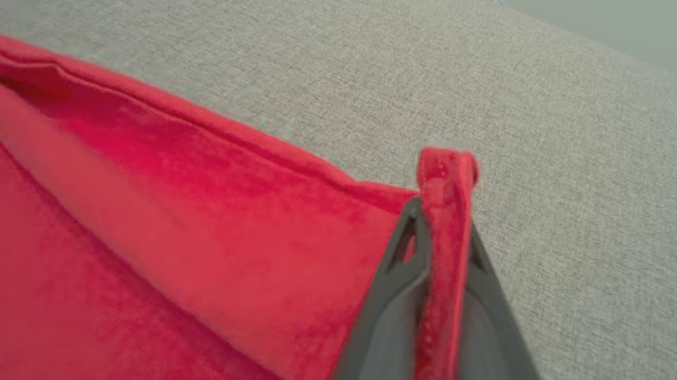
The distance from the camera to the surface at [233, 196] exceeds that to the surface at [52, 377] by 0.030 m.
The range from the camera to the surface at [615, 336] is 0.140 m.
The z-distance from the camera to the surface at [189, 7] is 0.237 m.
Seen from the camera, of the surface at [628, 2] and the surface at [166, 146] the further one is the surface at [628, 2].
